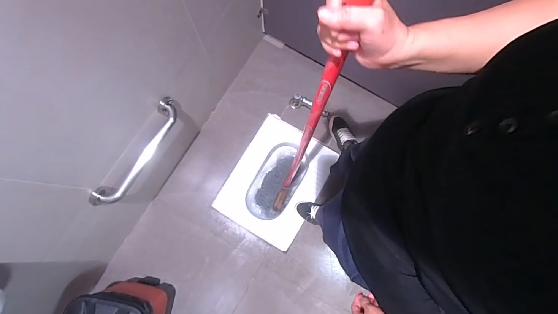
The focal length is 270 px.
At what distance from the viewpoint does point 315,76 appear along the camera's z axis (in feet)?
4.613

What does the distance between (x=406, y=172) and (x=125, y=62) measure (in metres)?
0.847

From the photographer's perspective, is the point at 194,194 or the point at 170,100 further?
the point at 194,194

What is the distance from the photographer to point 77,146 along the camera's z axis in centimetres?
80.6

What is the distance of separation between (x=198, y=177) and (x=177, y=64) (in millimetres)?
561

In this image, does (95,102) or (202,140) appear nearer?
(95,102)

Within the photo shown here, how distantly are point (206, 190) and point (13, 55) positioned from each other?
32.56 inches

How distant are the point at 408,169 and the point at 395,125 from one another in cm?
9.8

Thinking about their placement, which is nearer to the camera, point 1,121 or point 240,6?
point 1,121

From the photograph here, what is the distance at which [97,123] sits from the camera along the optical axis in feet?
2.741

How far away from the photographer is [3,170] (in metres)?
0.681

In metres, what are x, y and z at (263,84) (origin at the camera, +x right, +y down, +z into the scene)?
(-0.079, -0.383, 1.408)

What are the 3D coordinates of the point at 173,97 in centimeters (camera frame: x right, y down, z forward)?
(-40.3, -22.8, 102.7)

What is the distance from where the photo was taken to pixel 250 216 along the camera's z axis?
126.8cm

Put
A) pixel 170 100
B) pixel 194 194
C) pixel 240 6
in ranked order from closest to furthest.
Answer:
pixel 170 100
pixel 240 6
pixel 194 194

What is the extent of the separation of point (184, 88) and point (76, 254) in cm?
74.2

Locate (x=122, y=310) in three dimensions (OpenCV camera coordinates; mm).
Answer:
(-521, 510, 890)

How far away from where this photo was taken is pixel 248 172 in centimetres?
135.4

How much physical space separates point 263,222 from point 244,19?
0.936 meters

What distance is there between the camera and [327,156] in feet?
4.340

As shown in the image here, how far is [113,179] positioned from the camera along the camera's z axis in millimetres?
901

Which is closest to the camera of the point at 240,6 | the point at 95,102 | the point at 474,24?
the point at 474,24

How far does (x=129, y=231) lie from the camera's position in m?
1.213
